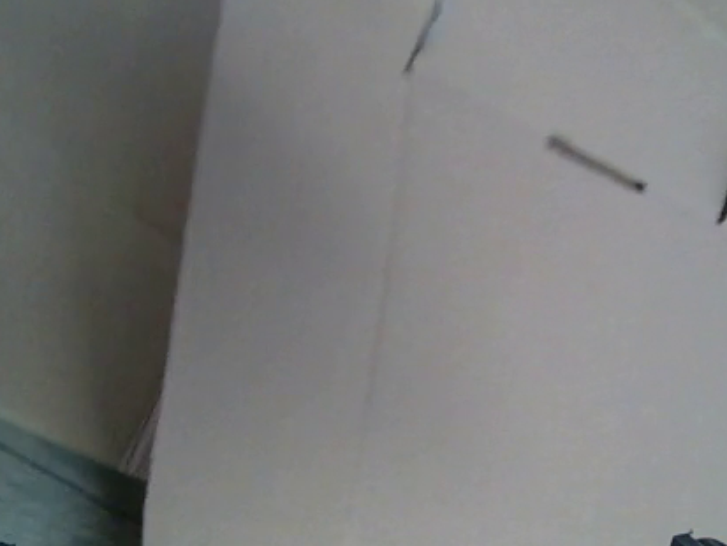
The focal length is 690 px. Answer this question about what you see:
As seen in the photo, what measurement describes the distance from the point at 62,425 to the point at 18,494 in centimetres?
1.9

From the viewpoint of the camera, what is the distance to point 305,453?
0.650 ft

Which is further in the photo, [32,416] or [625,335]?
[625,335]

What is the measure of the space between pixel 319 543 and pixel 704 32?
0.27 m

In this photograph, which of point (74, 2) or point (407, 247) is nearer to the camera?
point (74, 2)

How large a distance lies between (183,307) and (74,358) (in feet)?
0.10

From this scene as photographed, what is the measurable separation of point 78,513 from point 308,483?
0.06 m

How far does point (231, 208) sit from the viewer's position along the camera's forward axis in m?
0.19

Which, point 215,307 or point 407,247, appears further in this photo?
point 407,247

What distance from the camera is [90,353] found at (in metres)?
0.17

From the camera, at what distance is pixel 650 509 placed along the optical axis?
301 mm

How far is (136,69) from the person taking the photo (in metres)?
0.19

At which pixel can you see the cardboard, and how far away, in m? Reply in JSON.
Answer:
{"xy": [527, 430], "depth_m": 0.261}

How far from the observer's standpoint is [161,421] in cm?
17.1

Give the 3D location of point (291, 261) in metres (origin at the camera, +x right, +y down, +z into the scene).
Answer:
(-0.021, -0.003, 0.202)

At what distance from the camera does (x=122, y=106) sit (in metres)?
0.18

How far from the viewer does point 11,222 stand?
0.16m

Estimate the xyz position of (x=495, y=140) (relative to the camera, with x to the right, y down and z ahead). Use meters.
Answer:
(0.048, -0.048, 0.256)
